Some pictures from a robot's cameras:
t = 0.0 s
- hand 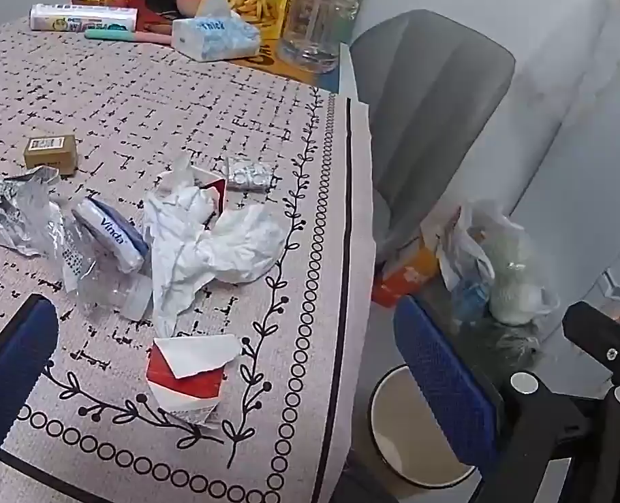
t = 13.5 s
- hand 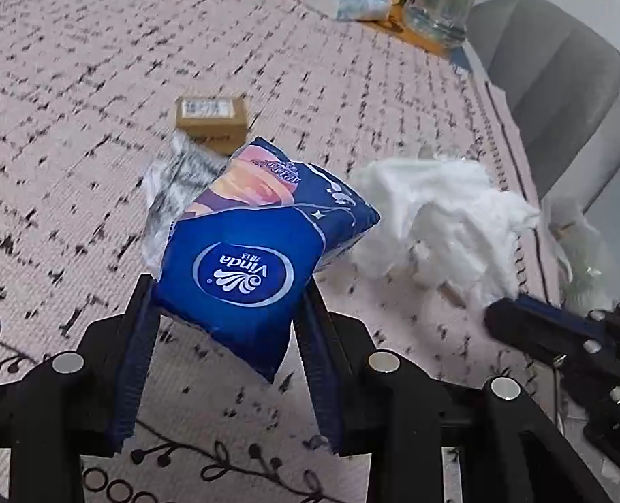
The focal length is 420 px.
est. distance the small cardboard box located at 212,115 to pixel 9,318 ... 0.173 m.
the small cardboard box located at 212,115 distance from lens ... 0.252 m.
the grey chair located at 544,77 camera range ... 0.799 m.
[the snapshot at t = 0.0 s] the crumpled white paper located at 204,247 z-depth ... 0.274 m.
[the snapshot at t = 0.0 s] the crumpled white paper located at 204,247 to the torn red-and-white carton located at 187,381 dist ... 0.089 m.
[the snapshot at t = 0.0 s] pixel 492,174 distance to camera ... 1.299 m.
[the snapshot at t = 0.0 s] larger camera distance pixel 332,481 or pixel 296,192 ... Pixel 296,192.
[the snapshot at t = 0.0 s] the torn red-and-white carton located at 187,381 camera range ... 0.244 m.
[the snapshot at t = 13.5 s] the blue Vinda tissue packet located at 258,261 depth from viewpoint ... 0.109 m.
